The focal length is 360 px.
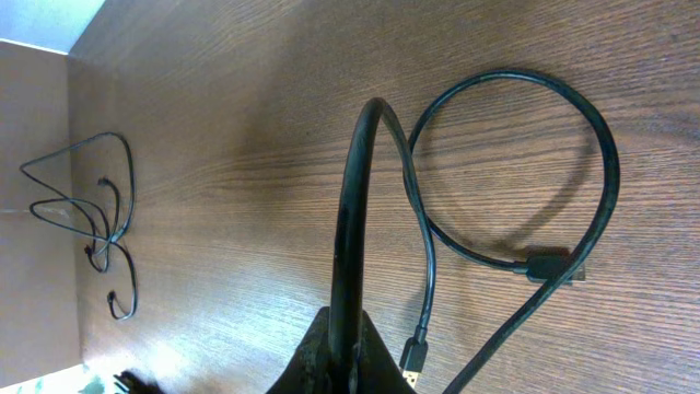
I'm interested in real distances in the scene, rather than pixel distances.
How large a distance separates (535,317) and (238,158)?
330mm

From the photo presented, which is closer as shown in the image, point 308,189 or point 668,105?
point 668,105

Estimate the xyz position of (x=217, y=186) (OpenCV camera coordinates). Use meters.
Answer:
(-0.161, -0.012, 0.441)

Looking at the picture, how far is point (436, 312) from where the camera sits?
0.248m

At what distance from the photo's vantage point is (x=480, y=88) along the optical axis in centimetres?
22.4

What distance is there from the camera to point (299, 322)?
13.60 inches

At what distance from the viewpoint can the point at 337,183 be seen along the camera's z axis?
1.009ft

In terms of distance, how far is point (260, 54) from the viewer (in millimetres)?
376

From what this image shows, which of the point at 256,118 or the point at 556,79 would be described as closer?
the point at 556,79

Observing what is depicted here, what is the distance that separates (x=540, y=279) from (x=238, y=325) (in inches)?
13.32

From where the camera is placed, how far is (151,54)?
22.41 inches

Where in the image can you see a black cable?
(349, 219)

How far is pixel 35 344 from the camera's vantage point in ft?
2.884

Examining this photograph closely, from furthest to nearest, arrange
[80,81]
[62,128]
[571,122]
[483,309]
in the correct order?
[62,128] > [80,81] > [483,309] > [571,122]

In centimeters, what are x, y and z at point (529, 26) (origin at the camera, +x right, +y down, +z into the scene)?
(10.6, -9.9, 20.4)

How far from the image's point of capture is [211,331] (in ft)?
1.515

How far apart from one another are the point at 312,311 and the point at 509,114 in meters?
0.237

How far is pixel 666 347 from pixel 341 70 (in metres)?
0.273
